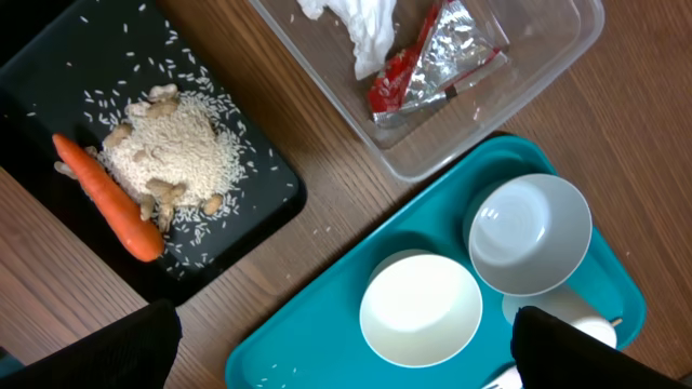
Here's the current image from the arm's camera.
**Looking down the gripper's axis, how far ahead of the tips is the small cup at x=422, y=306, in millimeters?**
Approx. 217 millimeters.

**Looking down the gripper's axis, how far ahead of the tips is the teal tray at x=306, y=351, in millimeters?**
Approx. 202 millimeters.

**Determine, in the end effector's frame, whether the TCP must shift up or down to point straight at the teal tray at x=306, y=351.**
Down.

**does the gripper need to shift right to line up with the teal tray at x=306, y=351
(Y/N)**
N

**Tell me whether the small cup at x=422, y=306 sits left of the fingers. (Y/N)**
N

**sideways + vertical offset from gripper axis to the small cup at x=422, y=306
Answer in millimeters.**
Right 81 millimeters; down 202 millimeters.

